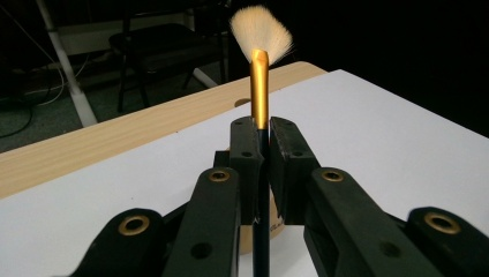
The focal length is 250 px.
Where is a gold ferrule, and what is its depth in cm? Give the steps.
Position in the image: (258, 66)
Edge pixels: (259, 50), (259, 128)
Span in pixels = 128 − 50 = 78 px
Actual span ≈ 3.2 cm
Depth = focal length × actual span ÷ span in pixels = 250 × 3.2 ÷ 78 = 10.3 cm
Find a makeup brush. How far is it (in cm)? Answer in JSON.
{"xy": [263, 37], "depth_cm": 10.3}
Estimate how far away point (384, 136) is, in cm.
38.0
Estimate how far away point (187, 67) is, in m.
1.06
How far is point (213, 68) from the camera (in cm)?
185.5
